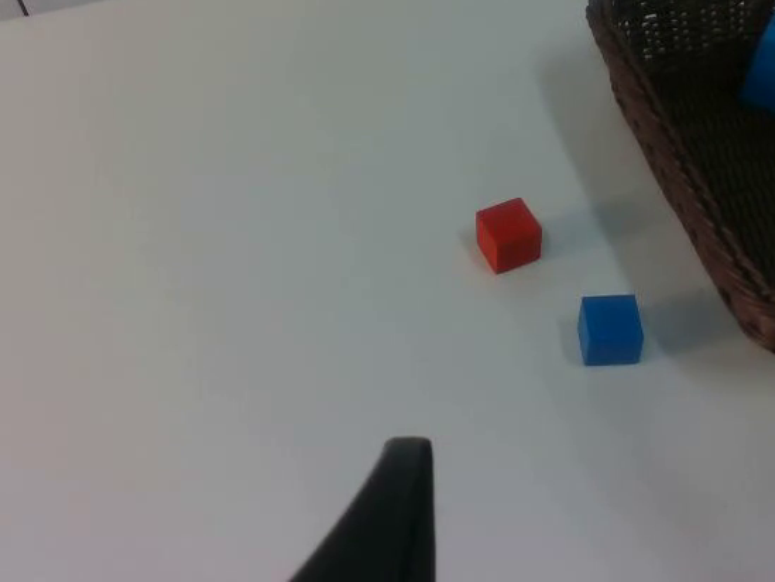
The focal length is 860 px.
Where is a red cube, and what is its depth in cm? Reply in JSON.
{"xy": [508, 236], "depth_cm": 49.5}
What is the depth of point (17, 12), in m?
0.687
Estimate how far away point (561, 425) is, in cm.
44.6
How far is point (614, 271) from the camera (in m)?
0.512
